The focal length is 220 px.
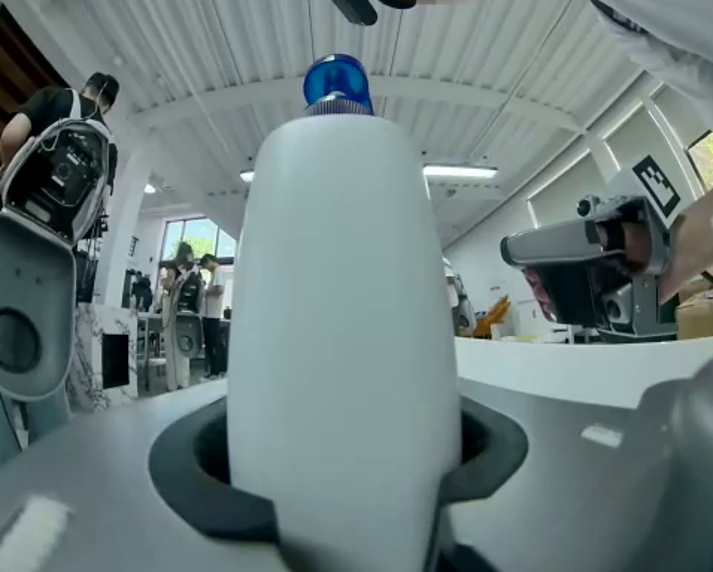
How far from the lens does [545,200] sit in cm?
321.8

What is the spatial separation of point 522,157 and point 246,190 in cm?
439.0

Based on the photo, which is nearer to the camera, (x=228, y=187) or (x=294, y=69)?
(x=294, y=69)

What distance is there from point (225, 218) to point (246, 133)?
7.376 feet

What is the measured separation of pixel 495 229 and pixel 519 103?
2.885 m

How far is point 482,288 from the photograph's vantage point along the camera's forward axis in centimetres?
466.5

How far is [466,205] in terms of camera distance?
152.57 inches

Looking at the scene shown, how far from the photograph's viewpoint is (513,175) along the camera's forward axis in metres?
3.067

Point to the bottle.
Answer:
(340,374)

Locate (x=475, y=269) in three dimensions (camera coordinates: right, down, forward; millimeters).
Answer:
(2714, -334, 4840)

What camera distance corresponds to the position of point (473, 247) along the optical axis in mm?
4849

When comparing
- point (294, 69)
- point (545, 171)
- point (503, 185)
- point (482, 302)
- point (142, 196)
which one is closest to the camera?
point (294, 69)

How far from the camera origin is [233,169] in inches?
106.04

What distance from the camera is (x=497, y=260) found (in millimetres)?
4303

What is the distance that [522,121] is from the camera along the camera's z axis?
1.946 m

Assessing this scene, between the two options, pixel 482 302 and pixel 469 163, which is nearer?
pixel 469 163

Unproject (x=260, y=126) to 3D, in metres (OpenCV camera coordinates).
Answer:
(-1.081, -1.785, 2.028)

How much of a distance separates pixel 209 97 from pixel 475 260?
215.83 inches
